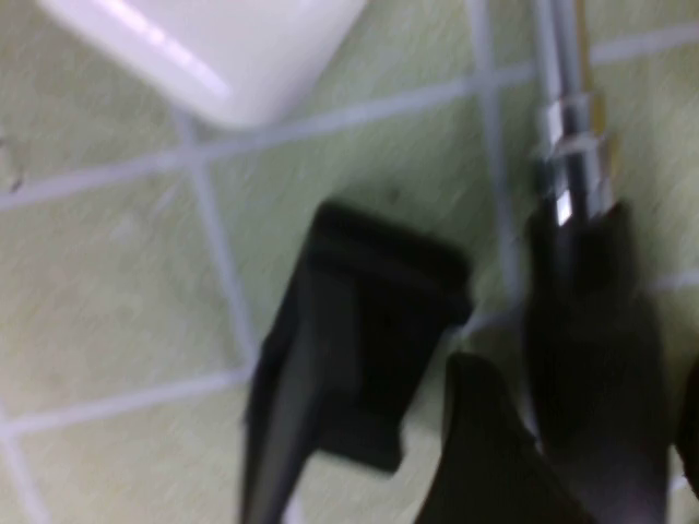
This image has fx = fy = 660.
**How much more depth does the surface at 199,297 have than the white rounded case at pixel 213,49 (centimetres)? Tell me briefly.**
That's about 2.9 cm.

**Tell me if the surface at 494,288 is beyond 28 cm from the camera.**
no

**Can you tell how far the surface at 178,464 is from the camera (centimetres)? Tell me briefly.**
12.8 cm.

